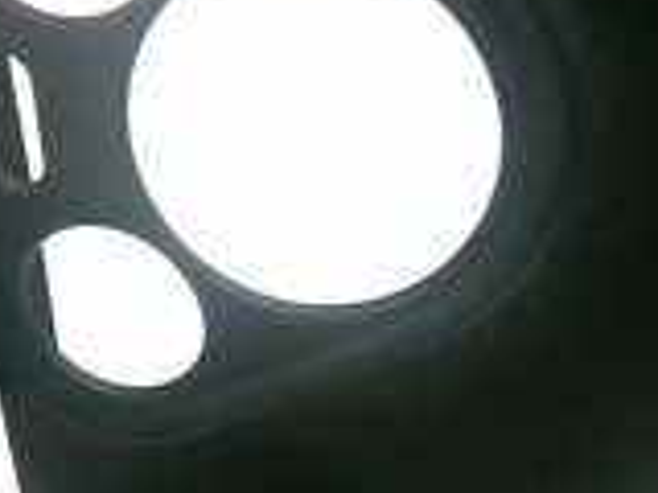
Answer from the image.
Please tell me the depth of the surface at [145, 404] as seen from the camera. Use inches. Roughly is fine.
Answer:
3 inches from the camera.
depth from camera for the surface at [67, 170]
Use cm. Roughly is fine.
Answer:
Depth: 8 centimeters.
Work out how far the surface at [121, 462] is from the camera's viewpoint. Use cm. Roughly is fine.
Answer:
9 centimeters.
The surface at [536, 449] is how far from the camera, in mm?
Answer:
83 millimeters.
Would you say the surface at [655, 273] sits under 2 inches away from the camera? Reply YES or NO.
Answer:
NO.
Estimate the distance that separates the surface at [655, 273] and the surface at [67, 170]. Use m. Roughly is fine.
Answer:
The distance is about 0.05 meters.
